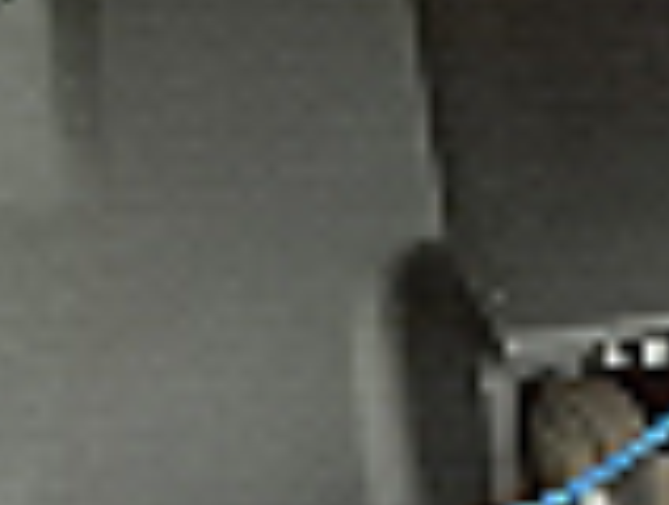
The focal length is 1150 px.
Operator: Is pixel (574, 195) less than 1 meter away from where the picture was taken?
[a] Yes
[b] No
Robot: [a]
Operator: How far is pixel (284, 435) from where the picture was taken?
[a] 0.229 meters
[b] 0.425 meters
Robot: [b]
Operator: What is the depth value of pixel (410, 119)?
[a] 0.445 meters
[b] 0.678 meters
Robot: [a]
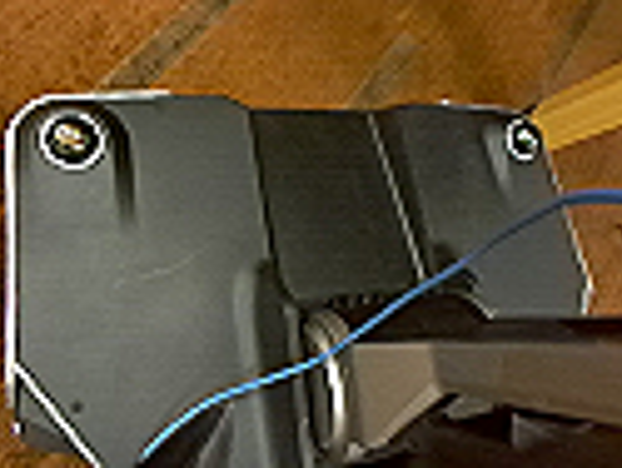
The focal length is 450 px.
Operator: Is pixel (335, 326) less than 0.8 meters away from where the picture was taken?
[a] No
[b] Yes
Robot: [b]
Operator: How far is pixel (276, 92) from where the picture was taken?
[a] 0.811 meters
[b] 0.373 meters
[c] 0.550 meters
[d] 1.194 meters
Robot: [a]
Operator: What is the depth value of pixel (146, 211)?
[a] 0.660 meters
[b] 0.247 meters
[c] 0.404 meters
[d] 1.078 meters
Robot: [c]
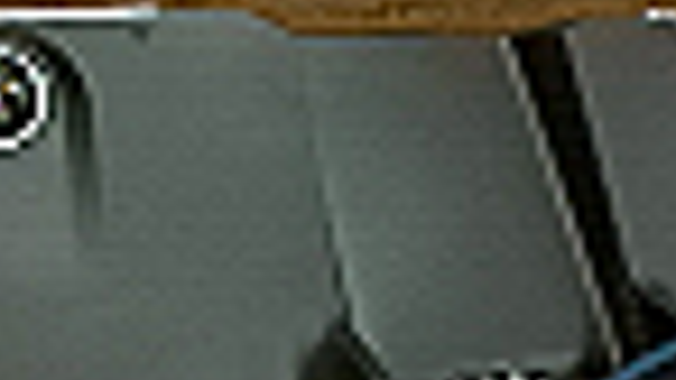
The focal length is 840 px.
Operator: Is pixel (532, 264) less than 0.32 meters away from where the picture was taken?
[a] Yes
[b] No
Robot: [b]
Operator: How far is pixel (588, 190) from where the picture was taken?
[a] 0.311 meters
[b] 0.549 meters
Robot: [b]
Operator: What is the depth value of pixel (78, 245)?
[a] 0.411 meters
[b] 0.197 meters
Robot: [a]
